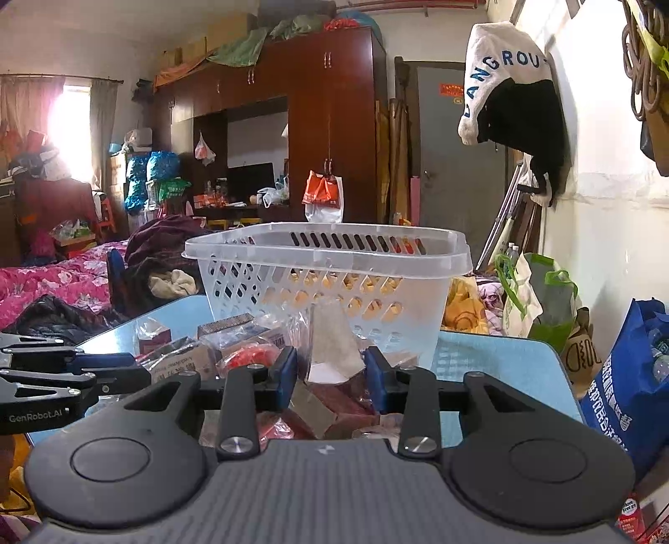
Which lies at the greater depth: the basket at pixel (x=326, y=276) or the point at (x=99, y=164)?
The point at (x=99, y=164).
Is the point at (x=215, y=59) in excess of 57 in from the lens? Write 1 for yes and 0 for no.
1
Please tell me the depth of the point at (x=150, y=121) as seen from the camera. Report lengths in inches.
120.0 in.
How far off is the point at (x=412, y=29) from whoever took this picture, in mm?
2277 mm.
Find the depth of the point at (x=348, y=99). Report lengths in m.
2.261 m.
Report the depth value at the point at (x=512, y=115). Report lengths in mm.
966 mm.
